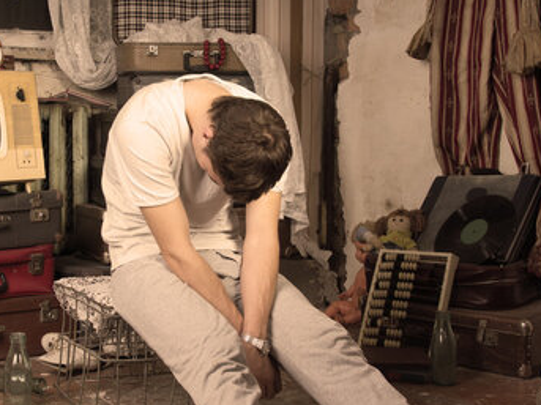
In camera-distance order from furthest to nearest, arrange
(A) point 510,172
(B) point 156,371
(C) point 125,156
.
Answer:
(A) point 510,172 → (B) point 156,371 → (C) point 125,156

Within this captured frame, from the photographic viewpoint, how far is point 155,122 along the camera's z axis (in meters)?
2.17

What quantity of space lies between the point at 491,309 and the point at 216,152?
1754 mm

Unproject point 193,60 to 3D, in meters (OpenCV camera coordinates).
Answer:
(-0.32, -0.59, 3.91)

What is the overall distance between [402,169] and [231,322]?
2.26 metres

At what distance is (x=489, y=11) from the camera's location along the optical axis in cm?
376

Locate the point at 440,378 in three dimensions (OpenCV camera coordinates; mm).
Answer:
(554, 576, 3064)

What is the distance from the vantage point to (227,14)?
171 inches

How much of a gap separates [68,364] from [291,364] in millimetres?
1106

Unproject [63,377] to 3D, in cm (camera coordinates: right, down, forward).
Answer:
(-70, 60, 315)

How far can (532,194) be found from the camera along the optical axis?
353 centimetres

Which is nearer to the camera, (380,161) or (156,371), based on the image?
(156,371)

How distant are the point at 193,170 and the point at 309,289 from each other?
7.30 feet

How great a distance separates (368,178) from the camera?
4.41 metres

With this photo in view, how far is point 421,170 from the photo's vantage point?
163 inches

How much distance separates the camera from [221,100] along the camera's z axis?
2.03 metres

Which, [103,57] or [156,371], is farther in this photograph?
[103,57]

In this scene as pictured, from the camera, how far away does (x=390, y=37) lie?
14.0ft

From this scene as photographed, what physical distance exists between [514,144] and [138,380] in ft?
5.61

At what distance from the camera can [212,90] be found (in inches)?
88.0

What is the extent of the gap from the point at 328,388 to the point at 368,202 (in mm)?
2472

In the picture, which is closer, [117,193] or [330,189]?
[117,193]

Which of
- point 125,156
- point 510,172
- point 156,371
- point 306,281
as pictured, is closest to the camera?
point 125,156
